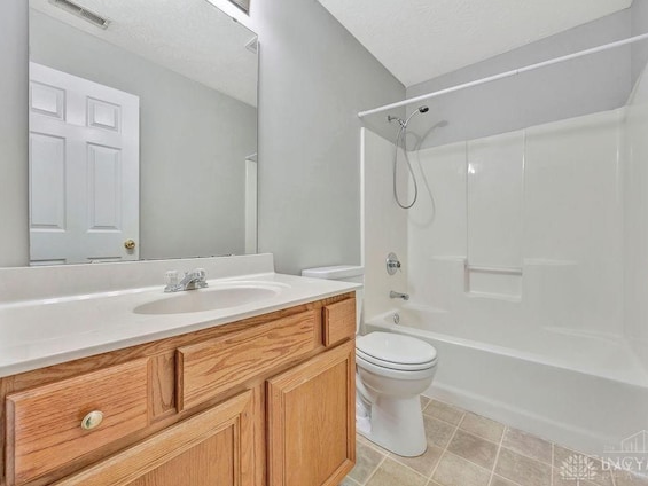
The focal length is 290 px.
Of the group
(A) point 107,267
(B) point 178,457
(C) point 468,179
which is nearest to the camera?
(B) point 178,457

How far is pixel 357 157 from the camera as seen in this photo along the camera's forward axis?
198cm

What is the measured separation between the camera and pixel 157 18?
1072 millimetres

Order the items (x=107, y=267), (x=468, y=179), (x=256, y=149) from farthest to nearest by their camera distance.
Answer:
(x=468, y=179)
(x=256, y=149)
(x=107, y=267)

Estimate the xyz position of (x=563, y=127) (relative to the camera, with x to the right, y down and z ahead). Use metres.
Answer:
(1.57, -0.75, 1.86)

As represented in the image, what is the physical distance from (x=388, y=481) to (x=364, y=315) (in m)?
0.89

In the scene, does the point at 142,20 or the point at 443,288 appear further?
the point at 443,288

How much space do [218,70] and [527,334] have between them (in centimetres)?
239

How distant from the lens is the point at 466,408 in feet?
5.48

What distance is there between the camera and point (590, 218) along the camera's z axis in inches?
70.6

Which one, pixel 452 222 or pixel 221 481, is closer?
pixel 221 481

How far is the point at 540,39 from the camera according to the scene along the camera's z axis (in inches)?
76.8

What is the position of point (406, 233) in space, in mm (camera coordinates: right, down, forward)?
(720, -86, 2497)

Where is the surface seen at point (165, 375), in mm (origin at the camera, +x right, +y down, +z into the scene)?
(-319, 267, 589)

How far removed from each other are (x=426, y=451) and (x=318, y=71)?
2065mm

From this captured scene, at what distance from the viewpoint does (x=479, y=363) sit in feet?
5.36

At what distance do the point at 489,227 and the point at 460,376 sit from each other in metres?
1.09

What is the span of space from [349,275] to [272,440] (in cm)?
96

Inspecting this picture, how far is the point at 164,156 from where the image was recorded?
3.61ft

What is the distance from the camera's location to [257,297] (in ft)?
3.56

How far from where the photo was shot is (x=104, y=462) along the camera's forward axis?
1.67 ft

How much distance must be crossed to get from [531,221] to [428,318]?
1010 millimetres

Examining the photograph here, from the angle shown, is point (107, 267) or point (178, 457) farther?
point (107, 267)
